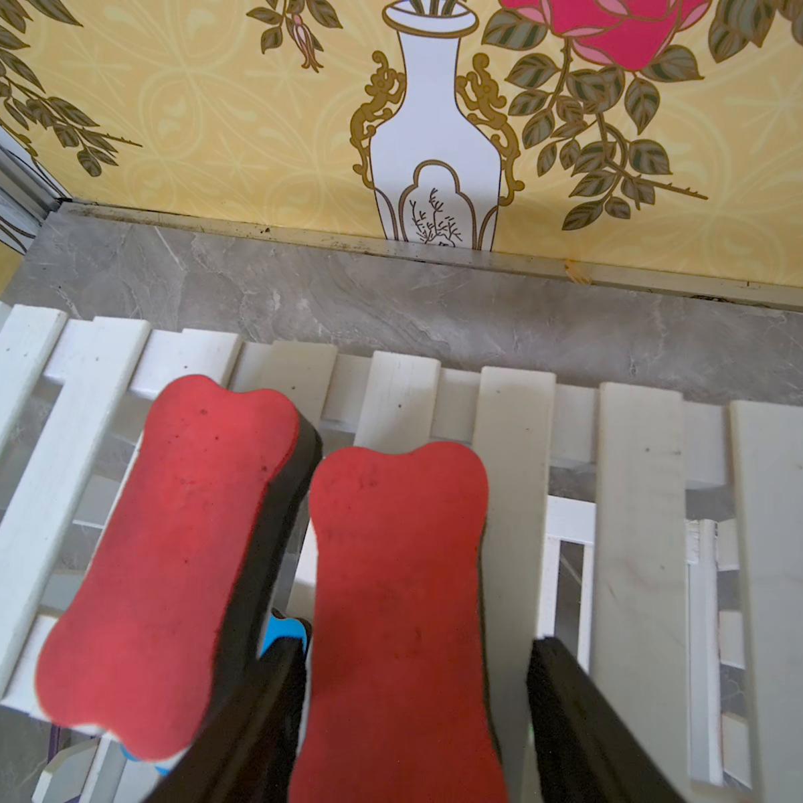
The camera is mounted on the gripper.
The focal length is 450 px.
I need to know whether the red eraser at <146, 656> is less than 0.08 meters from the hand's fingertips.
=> yes
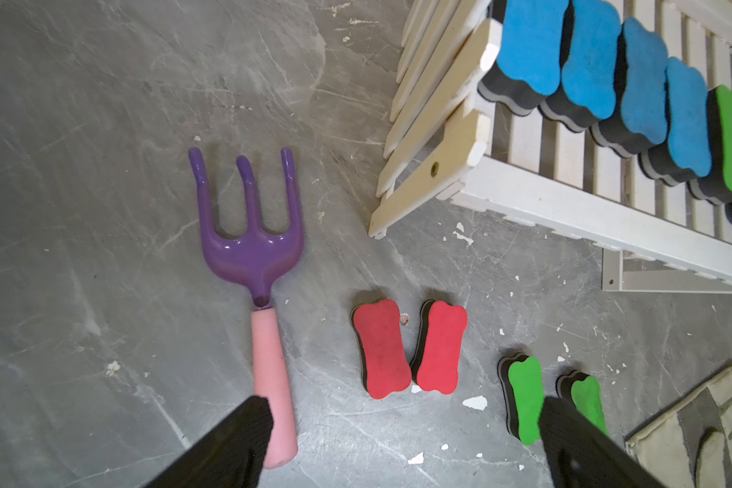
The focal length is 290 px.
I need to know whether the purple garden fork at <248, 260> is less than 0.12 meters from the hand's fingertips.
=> no
